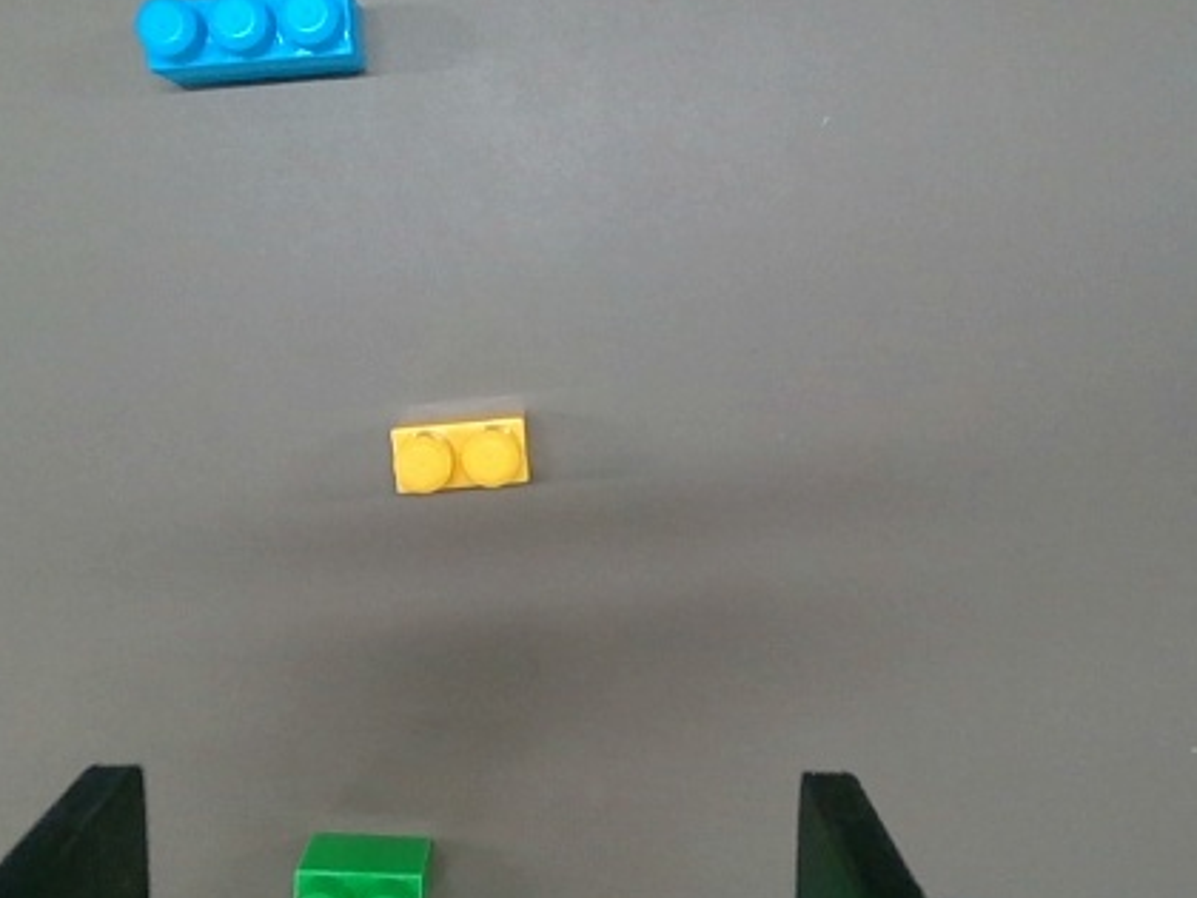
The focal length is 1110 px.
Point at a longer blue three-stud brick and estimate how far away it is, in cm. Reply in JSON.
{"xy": [237, 35], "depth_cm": 48.8}
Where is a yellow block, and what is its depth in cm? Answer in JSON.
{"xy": [440, 457], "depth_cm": 51.0}
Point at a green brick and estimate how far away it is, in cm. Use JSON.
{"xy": [357, 879], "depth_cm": 53.7}
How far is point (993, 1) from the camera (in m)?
0.533
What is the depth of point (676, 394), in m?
0.552
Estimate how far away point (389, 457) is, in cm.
55.3
